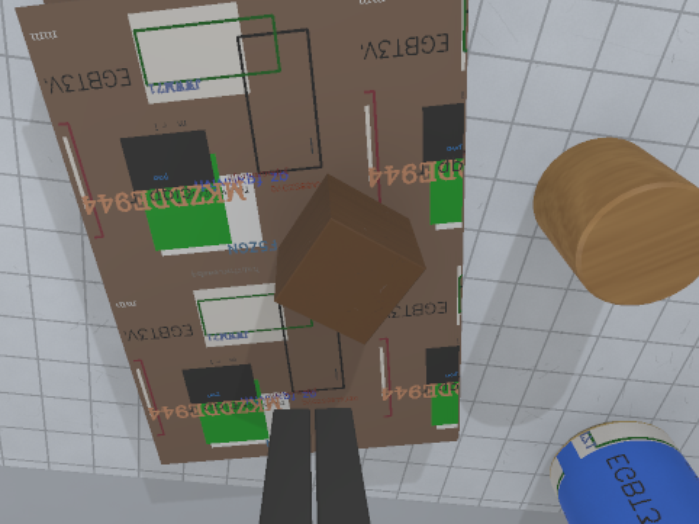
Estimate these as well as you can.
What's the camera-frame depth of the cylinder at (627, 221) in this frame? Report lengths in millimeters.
Approximately 205 mm.
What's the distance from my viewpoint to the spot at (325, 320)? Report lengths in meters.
I'd estimate 0.201 m.
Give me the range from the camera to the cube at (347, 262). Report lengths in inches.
That's 7.5 in.
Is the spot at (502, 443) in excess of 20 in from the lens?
No.
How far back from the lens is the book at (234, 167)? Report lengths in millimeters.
Depth: 209 mm.
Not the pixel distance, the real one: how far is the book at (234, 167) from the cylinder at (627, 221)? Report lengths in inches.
5.4 in
